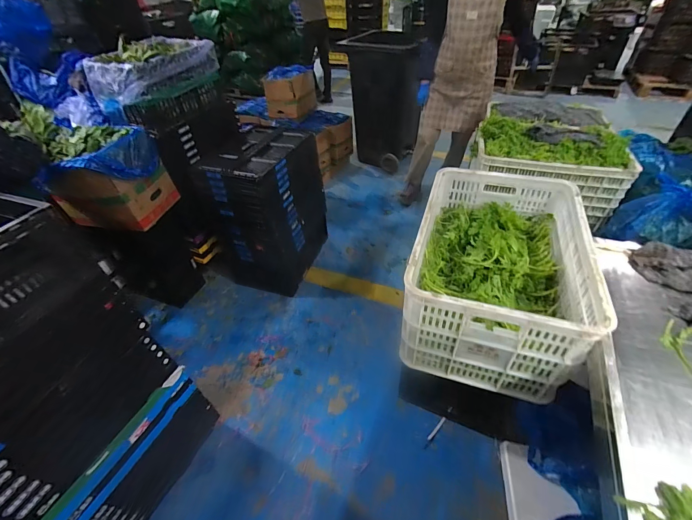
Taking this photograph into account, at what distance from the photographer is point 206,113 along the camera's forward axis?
1.70 m

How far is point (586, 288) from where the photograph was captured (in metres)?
0.76

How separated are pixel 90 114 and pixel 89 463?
4.930 ft

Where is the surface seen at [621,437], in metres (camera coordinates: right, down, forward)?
(0.461, 0.298, 0.552)

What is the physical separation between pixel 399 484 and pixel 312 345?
2.331 ft

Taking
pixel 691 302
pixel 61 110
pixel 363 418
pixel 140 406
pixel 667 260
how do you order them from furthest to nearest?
pixel 61 110, pixel 363 418, pixel 140 406, pixel 667 260, pixel 691 302

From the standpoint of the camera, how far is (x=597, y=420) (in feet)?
2.07

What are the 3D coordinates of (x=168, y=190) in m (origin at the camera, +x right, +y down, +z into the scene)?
(-0.831, -0.324, 1.542)

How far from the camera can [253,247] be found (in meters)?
1.78

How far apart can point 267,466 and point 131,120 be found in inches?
62.77

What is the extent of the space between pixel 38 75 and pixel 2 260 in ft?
5.27

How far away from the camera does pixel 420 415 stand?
139.7 centimetres

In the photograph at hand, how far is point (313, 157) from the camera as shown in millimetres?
1786

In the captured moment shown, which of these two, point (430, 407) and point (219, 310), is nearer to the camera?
point (430, 407)

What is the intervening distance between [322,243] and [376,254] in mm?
371

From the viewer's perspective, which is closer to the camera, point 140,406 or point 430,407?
point 140,406

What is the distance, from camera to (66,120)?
5.353 feet

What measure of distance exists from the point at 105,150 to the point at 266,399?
1.21m

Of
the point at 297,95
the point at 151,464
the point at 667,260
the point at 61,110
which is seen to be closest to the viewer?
the point at 667,260

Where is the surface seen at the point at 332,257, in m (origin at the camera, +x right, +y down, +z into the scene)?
(-0.086, -0.019, 2.134)

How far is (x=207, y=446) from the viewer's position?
4.308 feet

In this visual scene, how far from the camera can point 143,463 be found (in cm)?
101.7

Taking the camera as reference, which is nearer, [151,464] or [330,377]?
[151,464]
